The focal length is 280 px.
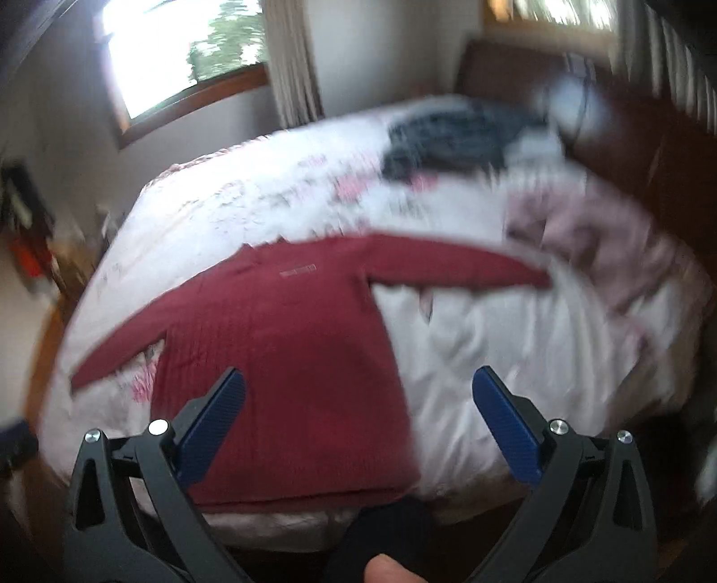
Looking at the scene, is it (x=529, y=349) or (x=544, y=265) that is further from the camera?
(x=544, y=265)

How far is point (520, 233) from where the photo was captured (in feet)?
1.833

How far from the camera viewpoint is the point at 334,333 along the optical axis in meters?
0.444

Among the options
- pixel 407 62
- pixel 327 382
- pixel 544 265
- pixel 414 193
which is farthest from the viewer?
pixel 407 62

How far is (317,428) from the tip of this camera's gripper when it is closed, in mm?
268

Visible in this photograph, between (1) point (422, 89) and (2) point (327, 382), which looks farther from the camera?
(1) point (422, 89)

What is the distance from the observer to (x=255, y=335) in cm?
46.1

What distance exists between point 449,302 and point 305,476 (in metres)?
0.361

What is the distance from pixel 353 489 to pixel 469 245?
1.663ft

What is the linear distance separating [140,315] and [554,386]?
889mm

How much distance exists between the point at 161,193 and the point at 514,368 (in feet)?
4.976

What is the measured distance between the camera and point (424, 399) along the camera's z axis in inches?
14.34

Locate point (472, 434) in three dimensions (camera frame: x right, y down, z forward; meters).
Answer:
(0.153, 0.192, 0.326)

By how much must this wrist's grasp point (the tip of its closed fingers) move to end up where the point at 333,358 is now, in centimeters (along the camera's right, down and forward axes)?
(-4.2, 6.1, 28.7)

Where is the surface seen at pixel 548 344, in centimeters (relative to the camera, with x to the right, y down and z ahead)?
(32.1, 8.6, 39.2)

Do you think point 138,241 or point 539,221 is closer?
point 539,221

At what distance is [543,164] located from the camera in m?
0.654

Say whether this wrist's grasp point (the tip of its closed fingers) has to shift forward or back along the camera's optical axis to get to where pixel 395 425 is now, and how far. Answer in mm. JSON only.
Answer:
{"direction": "forward", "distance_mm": 208}

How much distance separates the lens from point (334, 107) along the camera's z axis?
1.606 metres

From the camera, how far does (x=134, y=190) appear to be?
1.654 metres

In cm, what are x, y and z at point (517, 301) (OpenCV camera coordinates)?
(29.1, 1.3, 45.8)

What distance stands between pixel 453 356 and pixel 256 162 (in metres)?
1.139

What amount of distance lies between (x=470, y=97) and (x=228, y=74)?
1590 mm

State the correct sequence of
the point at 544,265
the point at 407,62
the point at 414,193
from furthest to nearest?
the point at 407,62, the point at 414,193, the point at 544,265

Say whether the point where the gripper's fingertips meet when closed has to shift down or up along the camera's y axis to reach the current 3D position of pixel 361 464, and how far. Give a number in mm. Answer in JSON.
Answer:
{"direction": "down", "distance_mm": 179}

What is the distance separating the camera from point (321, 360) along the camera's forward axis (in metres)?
0.416

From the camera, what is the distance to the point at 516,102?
2.814 feet
